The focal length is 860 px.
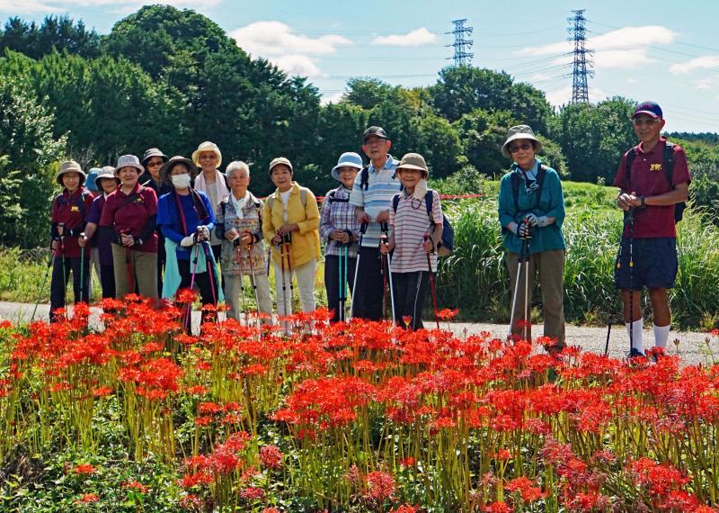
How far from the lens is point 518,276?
7.58 meters

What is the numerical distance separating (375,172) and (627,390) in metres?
4.58

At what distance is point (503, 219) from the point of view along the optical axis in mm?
7750

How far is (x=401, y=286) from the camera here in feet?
26.4

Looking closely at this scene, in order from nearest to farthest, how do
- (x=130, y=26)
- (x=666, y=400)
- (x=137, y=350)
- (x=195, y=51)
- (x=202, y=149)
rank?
(x=666, y=400), (x=137, y=350), (x=202, y=149), (x=195, y=51), (x=130, y=26)

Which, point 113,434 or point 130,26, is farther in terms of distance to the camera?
point 130,26

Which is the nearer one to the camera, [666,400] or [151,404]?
[666,400]

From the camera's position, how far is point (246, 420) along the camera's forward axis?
221 inches

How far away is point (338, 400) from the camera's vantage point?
4.11m

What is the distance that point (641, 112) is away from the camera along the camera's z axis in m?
7.25

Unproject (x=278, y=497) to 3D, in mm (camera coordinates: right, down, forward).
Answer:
(-434, 1282, 4574)

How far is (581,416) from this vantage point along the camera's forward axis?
391 cm

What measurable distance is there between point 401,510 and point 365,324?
2.28 metres

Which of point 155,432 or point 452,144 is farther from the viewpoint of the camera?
point 452,144

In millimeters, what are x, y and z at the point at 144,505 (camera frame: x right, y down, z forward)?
(-1134, 1309, 4516)

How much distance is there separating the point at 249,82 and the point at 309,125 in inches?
176

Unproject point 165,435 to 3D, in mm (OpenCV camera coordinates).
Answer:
(-1176, 1083, 5207)

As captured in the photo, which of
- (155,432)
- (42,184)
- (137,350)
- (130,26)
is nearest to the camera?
(155,432)

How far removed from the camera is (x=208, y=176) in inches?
367

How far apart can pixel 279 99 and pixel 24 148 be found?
28.3 metres

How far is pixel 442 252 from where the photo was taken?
7.95 m

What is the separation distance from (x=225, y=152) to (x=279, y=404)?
44.6 meters

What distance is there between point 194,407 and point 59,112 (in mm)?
43357
